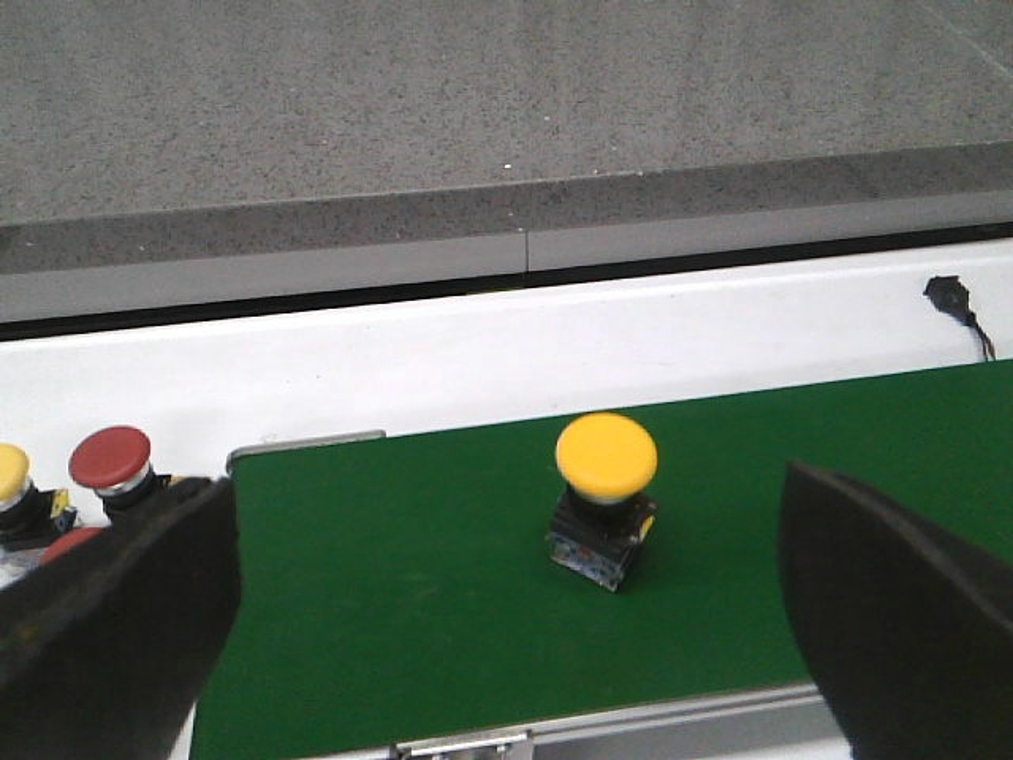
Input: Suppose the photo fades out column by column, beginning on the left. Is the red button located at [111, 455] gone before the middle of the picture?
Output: Yes
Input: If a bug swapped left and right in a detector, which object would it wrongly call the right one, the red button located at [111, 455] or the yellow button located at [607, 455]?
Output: The red button
